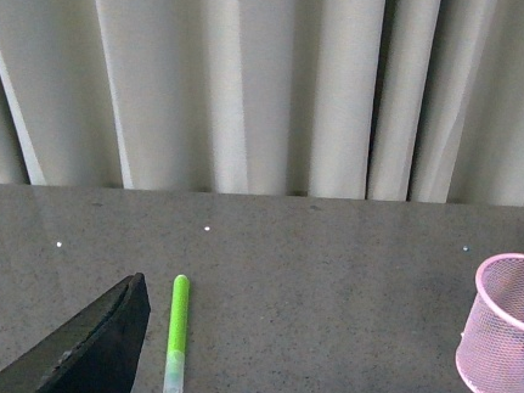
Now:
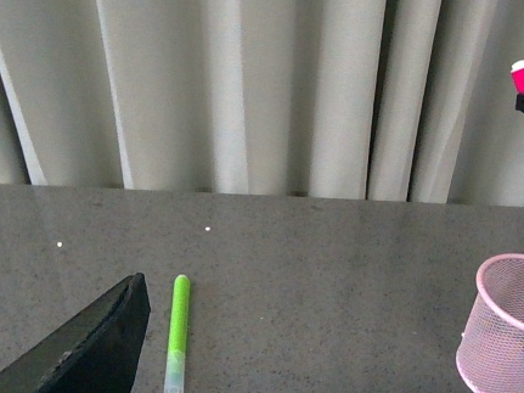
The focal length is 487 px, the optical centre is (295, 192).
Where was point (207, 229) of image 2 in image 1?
[206, 229]
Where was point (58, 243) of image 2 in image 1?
[58, 244]
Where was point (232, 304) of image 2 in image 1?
[232, 304]
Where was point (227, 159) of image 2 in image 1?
[227, 159]
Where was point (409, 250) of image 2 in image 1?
[408, 249]
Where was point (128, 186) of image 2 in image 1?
[127, 186]
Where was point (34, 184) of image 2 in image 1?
[34, 184]
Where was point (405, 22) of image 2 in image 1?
[404, 22]
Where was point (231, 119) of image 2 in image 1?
[230, 119]
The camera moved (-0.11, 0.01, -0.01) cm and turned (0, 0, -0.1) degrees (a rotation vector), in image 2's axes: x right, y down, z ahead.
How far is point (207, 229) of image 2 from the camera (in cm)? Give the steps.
Match in image 1: (206, 229)
Lens distortion: small
Without the rotation = (206, 229) rotated by (0, 0, 0.1) degrees = (206, 229)
Parallax in x = 206 - 207 = -1 px, too small to triangulate
Depth ~ 59.7 cm
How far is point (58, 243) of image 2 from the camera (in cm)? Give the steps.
Match in image 1: (58, 244)
Lens distortion: small
Without the rotation = (58, 244) rotated by (0, 0, 0.1) degrees = (58, 244)
Parallax in y = 244 - 243 = 1 px, too small to triangulate
Depth ~ 55.7 cm
